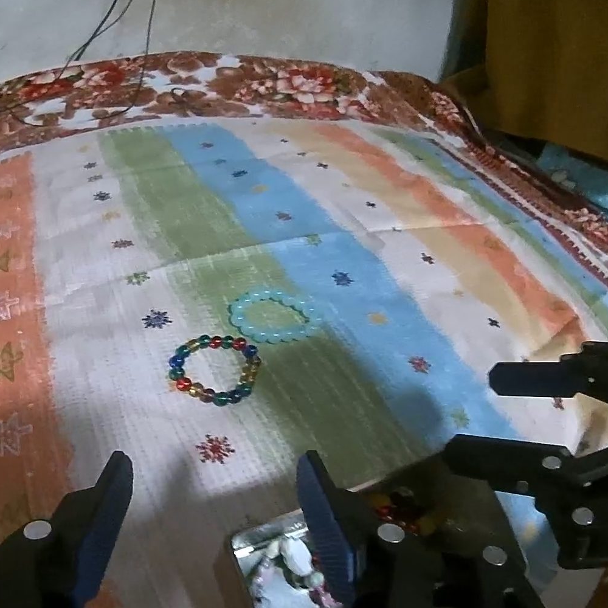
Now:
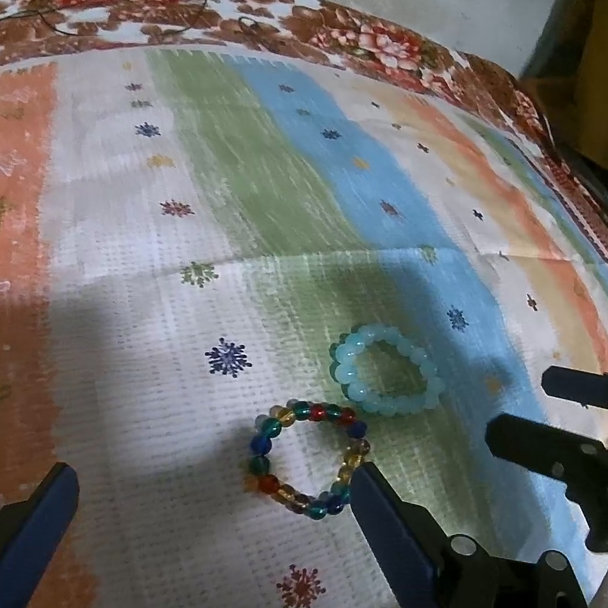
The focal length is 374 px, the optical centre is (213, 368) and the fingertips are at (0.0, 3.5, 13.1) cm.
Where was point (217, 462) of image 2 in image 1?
[150, 375]
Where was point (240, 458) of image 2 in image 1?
[165, 372]
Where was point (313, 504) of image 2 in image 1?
[218, 395]
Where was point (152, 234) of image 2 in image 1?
[107, 260]
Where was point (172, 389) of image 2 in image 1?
[121, 340]
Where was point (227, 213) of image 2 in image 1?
[156, 241]
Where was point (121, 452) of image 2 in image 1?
[91, 376]
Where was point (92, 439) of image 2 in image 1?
[73, 373]
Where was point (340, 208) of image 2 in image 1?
[239, 222]
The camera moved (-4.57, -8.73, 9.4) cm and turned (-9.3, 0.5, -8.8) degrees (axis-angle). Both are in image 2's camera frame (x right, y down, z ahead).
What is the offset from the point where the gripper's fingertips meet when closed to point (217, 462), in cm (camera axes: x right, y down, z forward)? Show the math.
In image 1: (150, 375)
Lens distortion: small
Corrected for the turn = (150, 375) rotated by (9.3, -0.5, 8.8) degrees = (150, 304)
Disparity in y = 304 − 462 = -158 px
Pixels from centre = 304 − 368 = -64 px
Depth = (focal length × move down − pixels from centre × move ahead) / disparity = (374 × (-8.73) − (-64) × 9.4) / (-158) = (-3265.02 − (-601.6)) / (-158) = -2663.42 / (-158) = 16.9 cm
Right of the camera = (x − centre x) × depth / focal length = (217 − 213) × 16.9 / 374 = 0.2 cm
Down from the camera = (y − centre y) × depth / focal length = (462 − 368) × 16.9 / 374 = 4.2 cm
From the fingertips = (right, down, depth) − fingertips = (0.2, 4.2, 16.9) − (0.0, 3.5, 13.1) = (0.2, 0.7, 3.8) cm
Would the fingertips close on that exact spot? no
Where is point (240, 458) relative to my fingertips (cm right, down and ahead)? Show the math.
In image 1: (165, 372)
Lens distortion: small
Corrected for the turn = (165, 372) rotated by (9.3, -0.5, 8.8) degrees = (166, 303)
Disparity in y = 303 − 458 = -155 px
Pixels from centre = 303 − 368 = -65 px
Depth = (focal length × move down − pixels from centre × move ahead) / disparity = (374 × (-8.73) − (-65) × 9.4) / (-155) = (-3265.02 − (-611)) / (-155) = -2654.02 / (-155) = 17.1 cm
Right of the camera = (x − centre x) × depth / focal length = (240 − 213) × 17.1 / 374 = 1.2 cm
Down from the camera = (y − centre y) × depth / focal length = (458 − 368) × 17.1 / 374 = 4.1 cm
From the fingertips = (right, down, depth) − fingertips = (1.2, 4.1, 17.1) − (0.0, 3.5, 13.1) = (1.2, 0.6, 4.0) cm
Would the fingertips close on that exact spot? no
